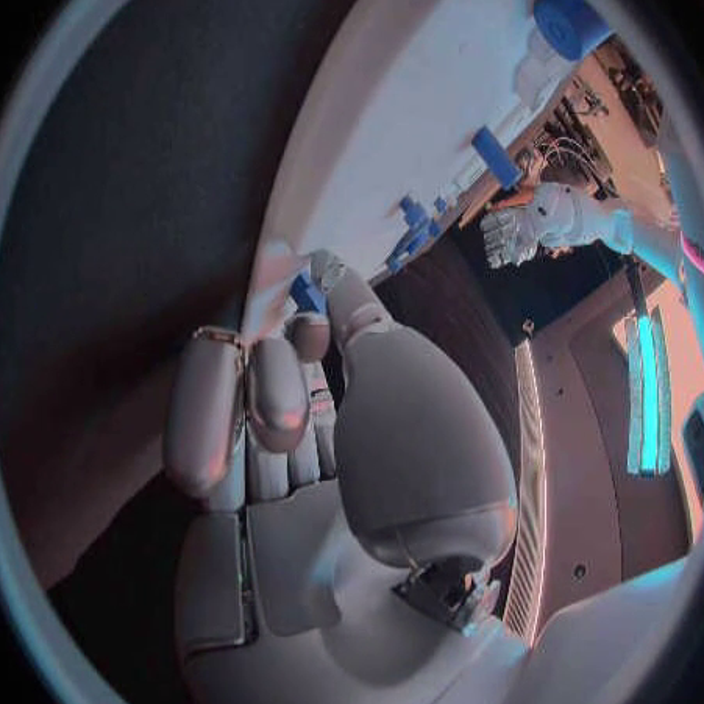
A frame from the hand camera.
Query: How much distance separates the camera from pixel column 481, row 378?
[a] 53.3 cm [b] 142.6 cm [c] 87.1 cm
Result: [b]
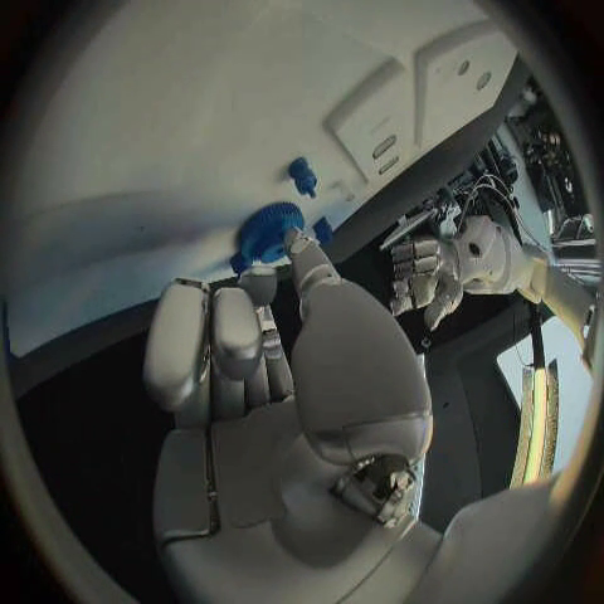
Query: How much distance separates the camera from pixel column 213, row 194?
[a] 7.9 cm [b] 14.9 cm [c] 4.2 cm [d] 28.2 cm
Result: [a]
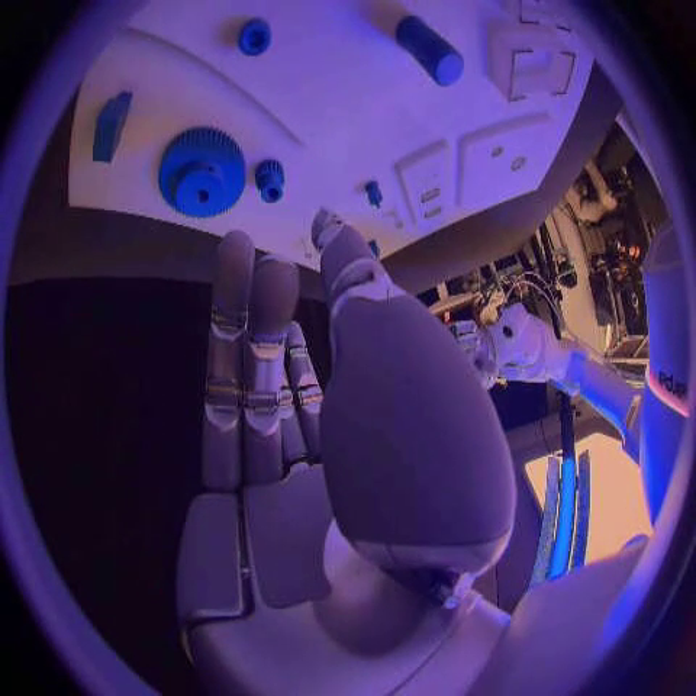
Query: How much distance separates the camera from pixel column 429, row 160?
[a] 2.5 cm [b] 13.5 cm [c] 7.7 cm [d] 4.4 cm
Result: [b]
